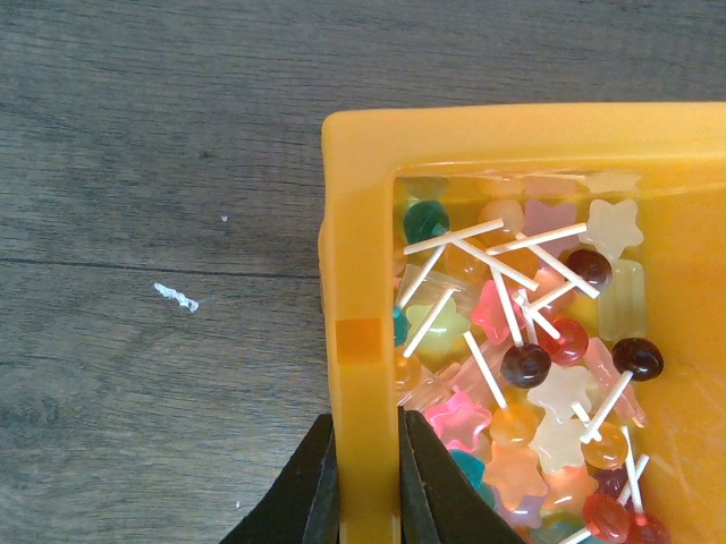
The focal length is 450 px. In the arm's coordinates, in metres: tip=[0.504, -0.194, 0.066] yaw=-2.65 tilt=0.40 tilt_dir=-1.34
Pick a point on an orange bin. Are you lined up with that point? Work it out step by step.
Orange bin: pixel (672, 144)
Spot straight below the gripper: (370, 437)
Error right in the picture ≈ 0.046 m
Error up in the picture ≈ 0.056 m
Picture right, in the arm's axes = (cos(yaw), sin(yaw)) = (cos(-2.65), sin(-2.65)) = (-0.882, -0.472)
Picture up, in the arm's axes = (-sin(yaw), cos(yaw)) = (0.472, -0.882)
Move = error right × picture right + error up × picture up = 0.046 × (-0.882, -0.472) + 0.056 × (0.472, -0.882) = (-0.014, -0.071) m
Target = tip + move = (0.504, -0.194) + (-0.014, -0.071) = (0.490, -0.265) m
Distance to move = √((-0.014)² + (-0.071)²) = 0.072 m
Lined up (within 0.02 m)? 0.072 ≥ 0.02, so no
